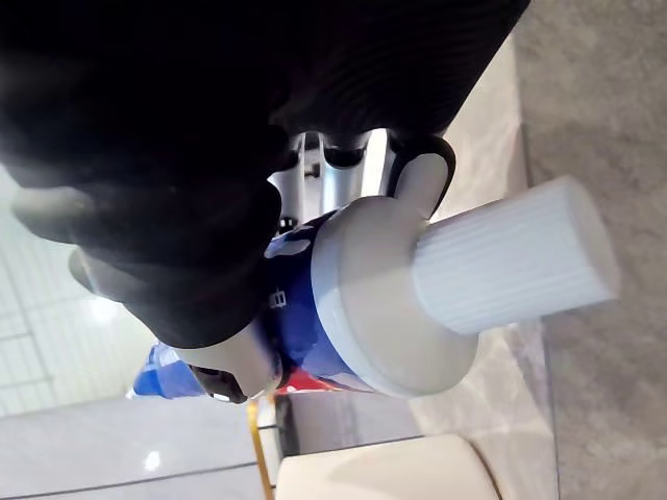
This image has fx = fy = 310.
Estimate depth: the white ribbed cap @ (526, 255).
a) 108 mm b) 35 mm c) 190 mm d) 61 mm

d

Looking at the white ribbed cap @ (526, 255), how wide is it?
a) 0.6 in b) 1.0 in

b

